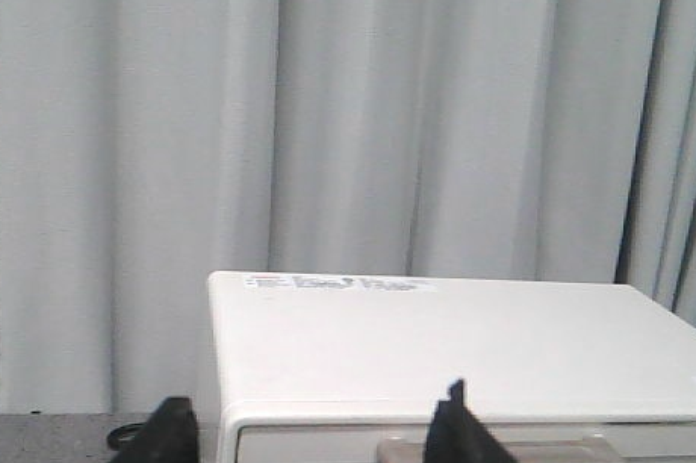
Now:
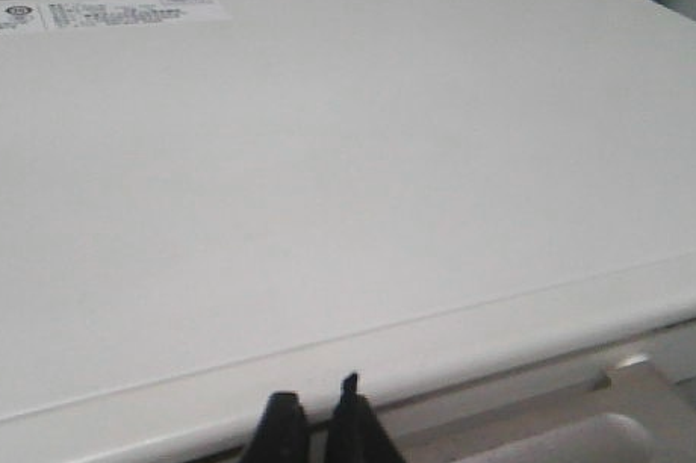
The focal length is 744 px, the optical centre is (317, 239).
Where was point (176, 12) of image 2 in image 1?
[414, 287]
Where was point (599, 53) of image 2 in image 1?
[619, 328]
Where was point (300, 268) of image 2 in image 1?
[471, 380]
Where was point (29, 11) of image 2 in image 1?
[352, 280]
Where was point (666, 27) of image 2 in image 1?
[662, 321]
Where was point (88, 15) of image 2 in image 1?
[377, 284]
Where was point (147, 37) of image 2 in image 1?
[403, 296]
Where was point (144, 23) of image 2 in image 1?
[400, 290]
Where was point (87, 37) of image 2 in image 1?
[378, 293]
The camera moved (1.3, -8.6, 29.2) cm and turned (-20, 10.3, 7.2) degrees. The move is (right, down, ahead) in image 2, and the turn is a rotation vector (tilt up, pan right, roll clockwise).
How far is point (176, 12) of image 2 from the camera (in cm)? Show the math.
In image 1: (414, 287)
Lens distortion: small
Corrected for the turn = (414, 287) rotated by (20, -10.3, -7.2) degrees = (268, 17)
Parallax in x = 268 - 176 = 92 px
Pixels from centre = 268 - 317 = -49 px
Depth = (focal length · move right - pixels from centre · move ahead) / parallax = (744 · 1.3 - (-49) · 29.2) / 92 = (967.2 - (-1430.8)) / 92 = 2398 / 92 = 26.1 cm
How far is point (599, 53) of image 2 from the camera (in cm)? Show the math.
In image 1: (619, 328)
Lens distortion: small
Corrected for the turn = (619, 328) rotated by (20, -10.3, -7.2) degrees = (470, 37)
Parallax in x = 470 - 599 = -129 px
Pixels from centre = 470 - 317 = 153 px
Depth = (focal length · move right - pixels from centre · move ahead) / parallax = (744 · 1.3 - 153 · 29.2) / (-129) = (967.2 - 4467.6) / (-129) = -3500.4 / (-129) = 27.1 cm
